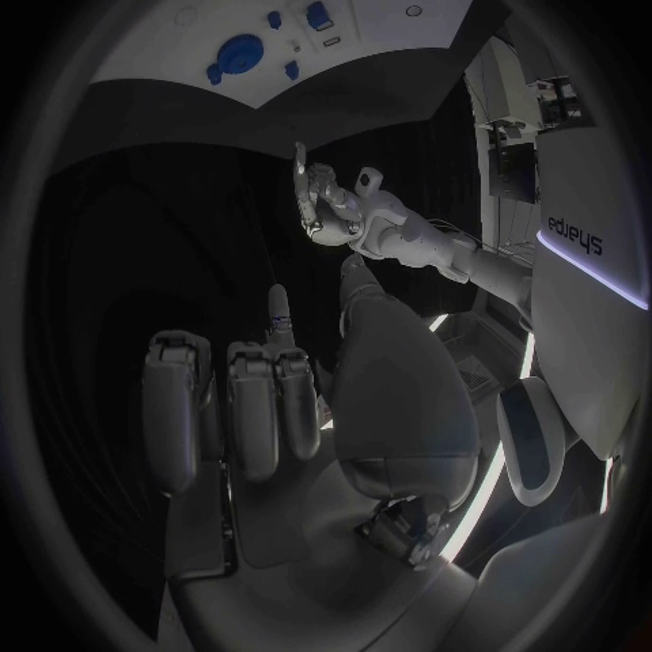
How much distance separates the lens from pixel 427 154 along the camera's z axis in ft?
3.071

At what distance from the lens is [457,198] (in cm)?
99.4

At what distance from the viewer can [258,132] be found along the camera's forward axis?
36.5cm

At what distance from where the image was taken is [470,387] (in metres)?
2.021

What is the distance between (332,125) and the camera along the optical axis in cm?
45.3

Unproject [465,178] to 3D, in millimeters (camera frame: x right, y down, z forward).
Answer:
(1028, -849, 909)

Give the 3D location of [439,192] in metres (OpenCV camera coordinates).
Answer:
(0.843, -0.771, 1.024)

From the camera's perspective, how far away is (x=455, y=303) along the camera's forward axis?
53.04 inches

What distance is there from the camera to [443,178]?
0.973 m

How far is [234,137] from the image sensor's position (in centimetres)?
33.7

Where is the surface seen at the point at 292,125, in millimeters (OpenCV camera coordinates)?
(-84, -453, 392)

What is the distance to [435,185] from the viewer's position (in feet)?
3.325
